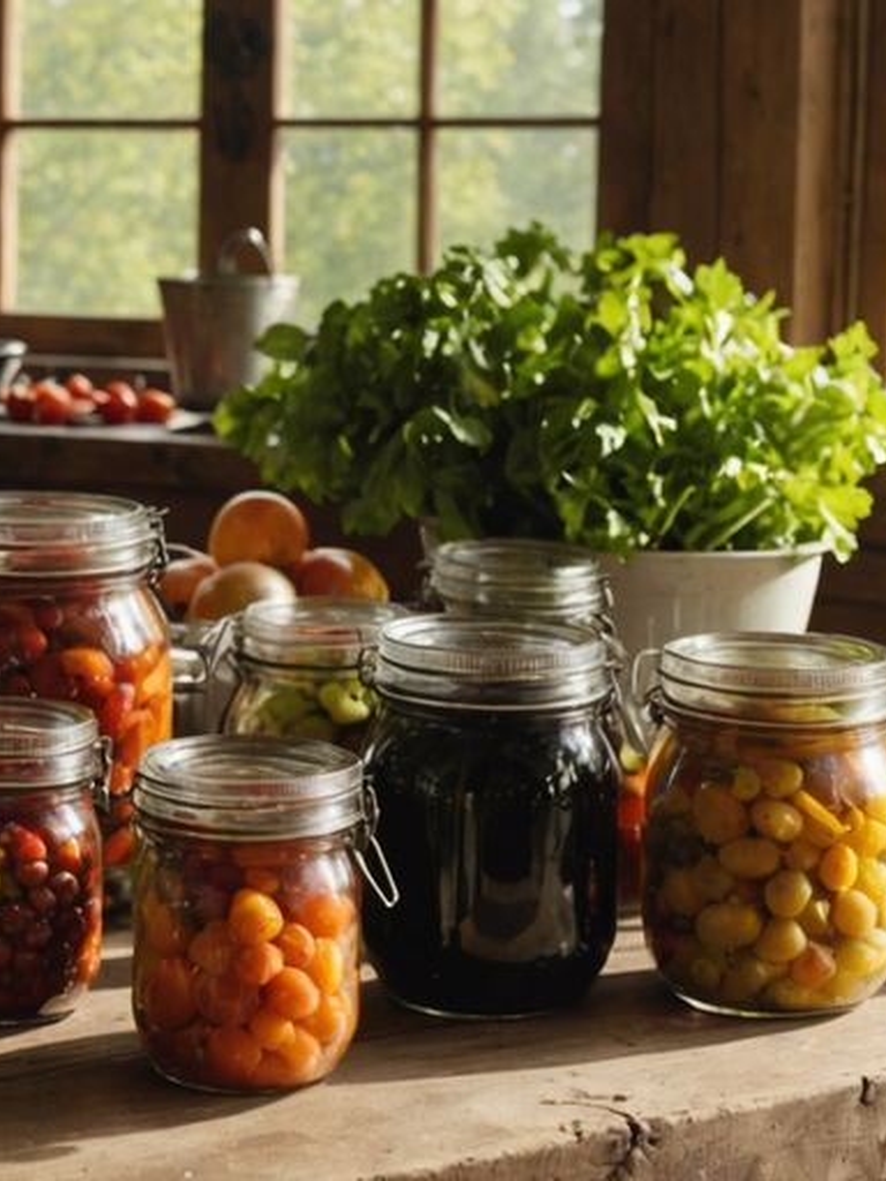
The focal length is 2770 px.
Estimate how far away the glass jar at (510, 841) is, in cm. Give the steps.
Opposite edges: (492, 620), (492, 1019)
Actual size: about 19.7 cm
Size in the image = 1019 - 620 = 399 px
Depth = focal length * actual size / size in the image = 2770 * 19.7 / 399 = 136.8 cm
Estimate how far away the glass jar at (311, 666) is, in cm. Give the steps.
Opposite edges: (237, 615), (405, 615)
Actual size: about 9.1 cm
Size in the image = 405 - 237 = 168 px
Depth = focal length * actual size / size in the image = 2770 * 9.1 / 168 = 150.0 cm
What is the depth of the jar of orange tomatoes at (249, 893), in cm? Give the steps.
Opposite edges: (264, 737), (264, 1095)
Actual size: about 16.2 cm
Size in the image = 1095 - 737 = 358 px
Depth = focal length * actual size / size in the image = 2770 * 16.2 / 358 = 125.3 cm
